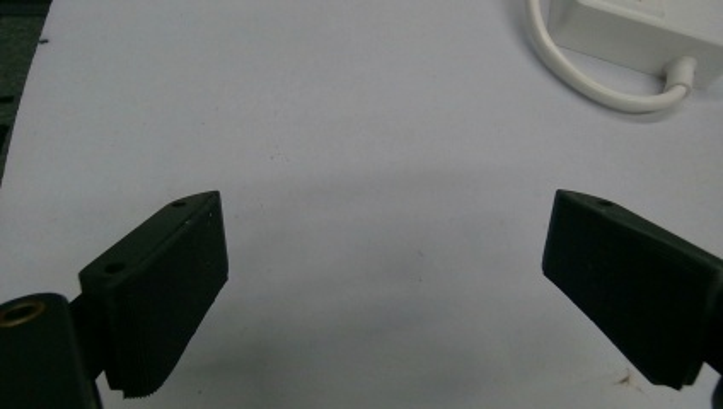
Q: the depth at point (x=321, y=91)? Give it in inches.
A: 6.4 in
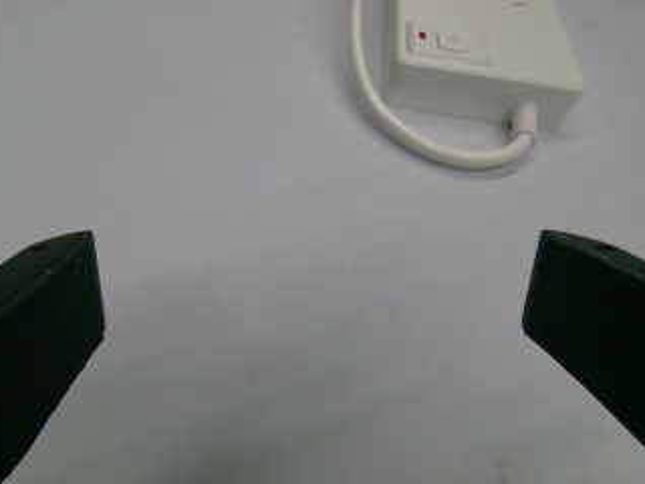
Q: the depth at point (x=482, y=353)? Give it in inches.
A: 5.8 in
